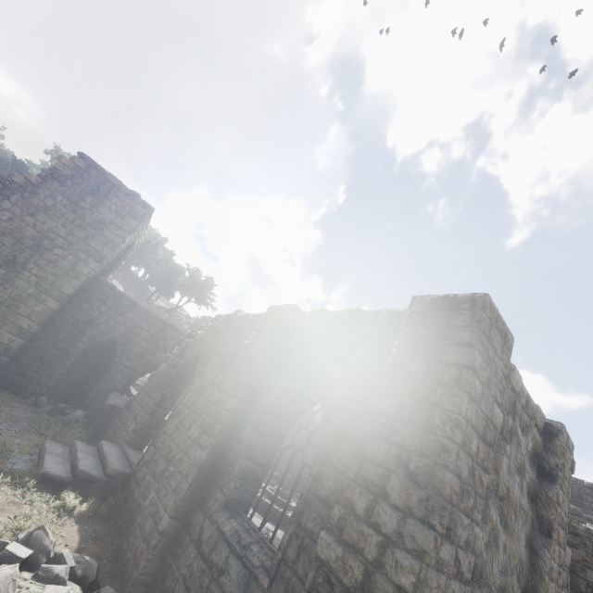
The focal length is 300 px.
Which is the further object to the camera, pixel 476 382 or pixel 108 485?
pixel 108 485

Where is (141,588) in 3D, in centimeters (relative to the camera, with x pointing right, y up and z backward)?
(-304, -573, -581)

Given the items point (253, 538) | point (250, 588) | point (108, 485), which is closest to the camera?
point (250, 588)

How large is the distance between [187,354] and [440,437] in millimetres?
10874

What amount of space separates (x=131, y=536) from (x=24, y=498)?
258cm

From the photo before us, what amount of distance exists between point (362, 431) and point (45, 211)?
17.1 metres

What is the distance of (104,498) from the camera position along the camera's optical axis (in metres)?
8.61

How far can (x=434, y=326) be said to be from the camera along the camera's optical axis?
16.1 feet

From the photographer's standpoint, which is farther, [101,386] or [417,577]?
[101,386]

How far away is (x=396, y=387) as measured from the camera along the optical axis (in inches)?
183

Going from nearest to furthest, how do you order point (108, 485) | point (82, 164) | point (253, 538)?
point (253, 538) → point (108, 485) → point (82, 164)

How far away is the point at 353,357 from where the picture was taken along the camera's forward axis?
617 centimetres

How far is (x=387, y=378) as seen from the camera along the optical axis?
191 inches

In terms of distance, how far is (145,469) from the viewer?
8.85 m

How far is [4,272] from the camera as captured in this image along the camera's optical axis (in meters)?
13.0

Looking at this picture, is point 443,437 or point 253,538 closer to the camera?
point 443,437

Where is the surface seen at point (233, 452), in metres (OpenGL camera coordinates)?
(-1.45, -3.56, -6.77)

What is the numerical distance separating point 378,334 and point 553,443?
4.75 meters

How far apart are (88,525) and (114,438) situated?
518cm

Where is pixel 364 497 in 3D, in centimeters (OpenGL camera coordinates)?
(90, -266, -393)

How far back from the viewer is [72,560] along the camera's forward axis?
522cm

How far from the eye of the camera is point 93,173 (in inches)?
601

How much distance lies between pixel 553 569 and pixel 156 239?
73.6 m
